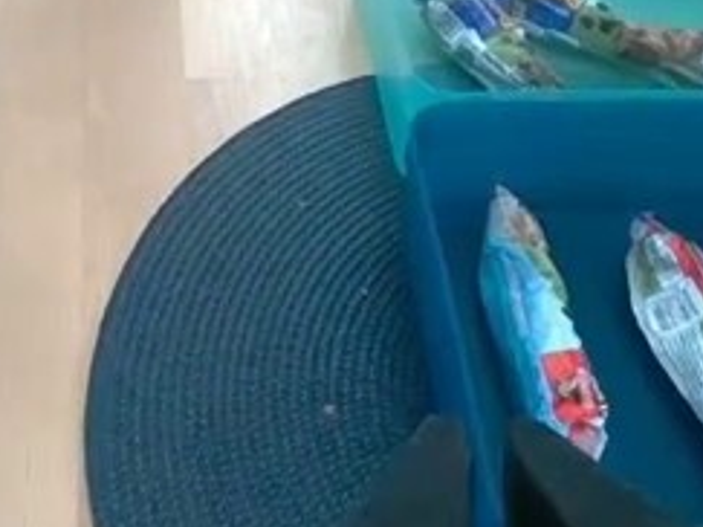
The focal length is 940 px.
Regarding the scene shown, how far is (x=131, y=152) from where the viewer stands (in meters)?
0.448

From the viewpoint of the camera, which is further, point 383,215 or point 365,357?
point 383,215

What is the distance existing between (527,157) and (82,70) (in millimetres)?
226

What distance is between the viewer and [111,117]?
0.459m

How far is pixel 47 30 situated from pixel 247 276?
18.5cm

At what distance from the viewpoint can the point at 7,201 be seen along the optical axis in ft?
1.384

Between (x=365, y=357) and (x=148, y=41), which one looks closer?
(x=365, y=357)

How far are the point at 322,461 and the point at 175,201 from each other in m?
0.142

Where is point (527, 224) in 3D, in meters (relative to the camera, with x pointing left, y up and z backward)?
(-0.076, 0.016, -0.400)

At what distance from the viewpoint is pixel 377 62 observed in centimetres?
49.0

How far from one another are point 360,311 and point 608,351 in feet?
0.368

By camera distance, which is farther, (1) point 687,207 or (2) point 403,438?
(1) point 687,207

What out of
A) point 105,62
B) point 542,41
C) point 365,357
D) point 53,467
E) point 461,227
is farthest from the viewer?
point 542,41

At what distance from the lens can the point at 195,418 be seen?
1.207 ft

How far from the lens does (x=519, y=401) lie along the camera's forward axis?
0.373 metres

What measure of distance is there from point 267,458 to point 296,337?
56 millimetres

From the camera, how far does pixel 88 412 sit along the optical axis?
0.363 meters

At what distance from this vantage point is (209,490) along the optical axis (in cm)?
35.1

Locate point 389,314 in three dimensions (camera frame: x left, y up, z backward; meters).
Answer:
(-0.017, -0.022, -0.407)

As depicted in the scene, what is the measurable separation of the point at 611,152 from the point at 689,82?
4.19 inches

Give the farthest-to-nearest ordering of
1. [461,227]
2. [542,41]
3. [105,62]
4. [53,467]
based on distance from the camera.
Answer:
[542,41] > [105,62] > [461,227] > [53,467]

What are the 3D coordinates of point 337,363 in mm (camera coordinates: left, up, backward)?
(6, -42, -389)

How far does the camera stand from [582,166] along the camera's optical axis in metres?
0.428
